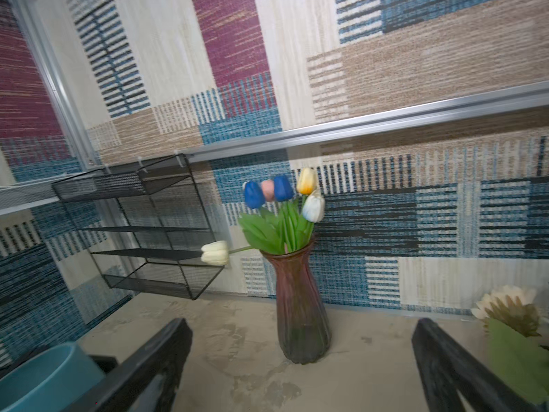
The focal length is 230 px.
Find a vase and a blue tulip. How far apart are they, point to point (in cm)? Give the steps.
Vase: pixel (304, 330), depth: about 41.7 cm
Blue tulip: pixel (283, 190), depth: about 40.6 cm
Offset across the image: about 23.5 cm
Depth offset = 41.7 - 40.6 = 1.1 cm
Straight-line distance = sqrt(offset across the image^2 + depth offset^2) = sqrt(23.5^2 + 1.1^2) = 23.5 cm
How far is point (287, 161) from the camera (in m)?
0.522
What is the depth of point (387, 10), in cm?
37.3
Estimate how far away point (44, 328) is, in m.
0.608
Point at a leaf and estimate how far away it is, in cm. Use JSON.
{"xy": [521, 362], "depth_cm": 30.2}
